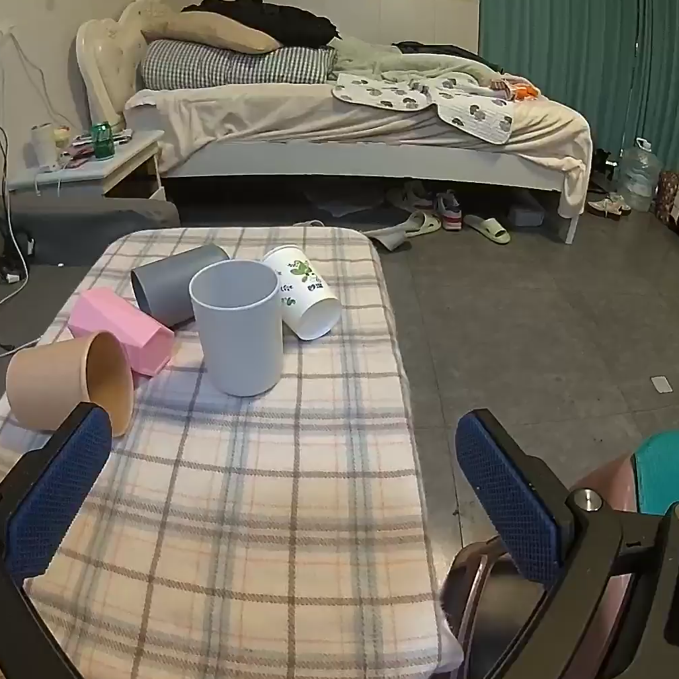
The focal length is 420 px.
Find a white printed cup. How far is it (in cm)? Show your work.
Position in the image: (303, 291)
Edges: (266, 252), (327, 332)
Size in pixels = sqrt((327 - 266)^2 + (332 - 252)^2) = 101 px
Actual size ≈ 10.2 cm
Distance = focal length * actual size / size in pixels = 420 * 10.2 / 101 = 42.4 cm
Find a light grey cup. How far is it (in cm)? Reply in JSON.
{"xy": [237, 326], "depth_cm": 30.8}
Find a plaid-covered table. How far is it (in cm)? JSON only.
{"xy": [253, 509], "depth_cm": 26.7}
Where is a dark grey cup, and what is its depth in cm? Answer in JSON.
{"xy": [173, 282], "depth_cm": 41.3}
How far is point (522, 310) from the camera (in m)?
1.244
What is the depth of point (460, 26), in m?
2.356
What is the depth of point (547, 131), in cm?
133.3
